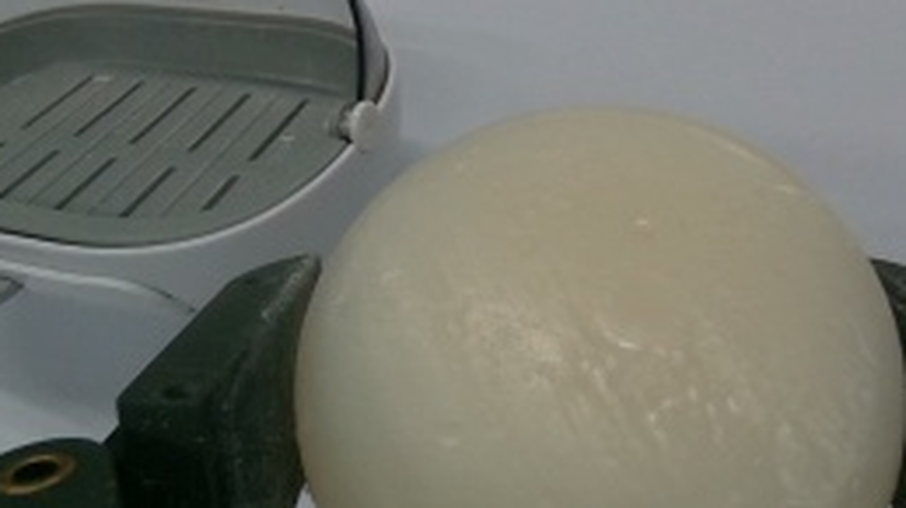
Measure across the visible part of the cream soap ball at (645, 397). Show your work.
True size: about 6.0 cm
Opposite edges: (299, 397), (900, 397)
Size in the image = 900 - 299 = 601 px
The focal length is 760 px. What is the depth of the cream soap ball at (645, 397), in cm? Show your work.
Distance = focal length * true size / size in the image = 760 * 6.0 / 601 = 7.6 cm
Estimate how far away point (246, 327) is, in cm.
7.7
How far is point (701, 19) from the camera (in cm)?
21.5
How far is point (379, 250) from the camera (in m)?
0.079
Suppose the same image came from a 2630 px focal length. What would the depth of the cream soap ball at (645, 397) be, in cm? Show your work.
Distance = focal length * true size / size in the image = 2630 * 6.0 / 601 = 26.3 cm
